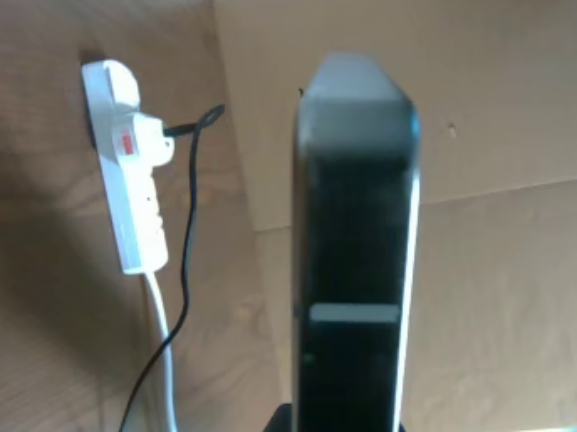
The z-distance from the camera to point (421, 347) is 92.1 centimeters.
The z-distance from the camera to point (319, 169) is 5.2 centimeters.
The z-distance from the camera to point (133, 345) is 54.3 centimeters.
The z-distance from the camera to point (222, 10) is 97.4 centimeters.
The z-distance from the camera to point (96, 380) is 47.9 centimeters.
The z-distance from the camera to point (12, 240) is 41.4 centimeters.
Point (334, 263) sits 5.4 centimeters from the camera.
